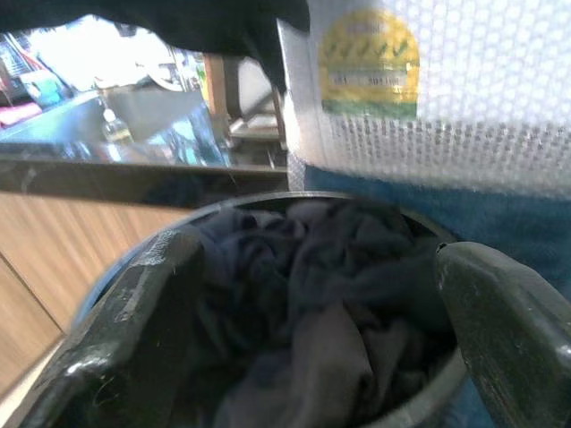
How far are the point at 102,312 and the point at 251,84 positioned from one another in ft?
1.721

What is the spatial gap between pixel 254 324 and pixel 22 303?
0.981 m

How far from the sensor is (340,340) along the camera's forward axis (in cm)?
19.8

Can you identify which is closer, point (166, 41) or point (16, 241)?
point (166, 41)

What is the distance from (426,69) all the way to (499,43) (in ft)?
0.159

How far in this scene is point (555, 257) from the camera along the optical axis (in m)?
0.319

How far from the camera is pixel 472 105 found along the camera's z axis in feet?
0.880

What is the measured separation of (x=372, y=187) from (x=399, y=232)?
7.0cm

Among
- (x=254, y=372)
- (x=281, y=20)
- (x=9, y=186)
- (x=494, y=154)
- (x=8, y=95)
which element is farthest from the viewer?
(x=8, y=95)

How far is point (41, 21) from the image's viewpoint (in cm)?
19.4

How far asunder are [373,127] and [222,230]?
0.160 meters

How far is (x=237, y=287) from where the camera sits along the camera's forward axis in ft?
0.877

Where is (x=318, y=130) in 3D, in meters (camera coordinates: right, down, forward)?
(0.032, -0.083, 0.356)

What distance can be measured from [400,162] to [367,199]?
0.165ft

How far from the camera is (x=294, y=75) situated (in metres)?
0.332

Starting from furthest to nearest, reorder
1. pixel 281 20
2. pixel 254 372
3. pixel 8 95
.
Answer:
pixel 8 95, pixel 254 372, pixel 281 20

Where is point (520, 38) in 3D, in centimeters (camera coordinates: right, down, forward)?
(15.3, -11.4, 23.1)

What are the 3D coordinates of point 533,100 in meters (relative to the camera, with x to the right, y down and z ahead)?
(0.174, -0.079, 0.249)

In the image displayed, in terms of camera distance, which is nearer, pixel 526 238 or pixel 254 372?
pixel 254 372

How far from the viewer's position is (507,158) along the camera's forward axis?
0.281 metres

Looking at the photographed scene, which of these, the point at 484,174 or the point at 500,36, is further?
the point at 484,174

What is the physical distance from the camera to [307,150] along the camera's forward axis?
0.392 meters

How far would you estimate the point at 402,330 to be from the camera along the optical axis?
0.216 meters
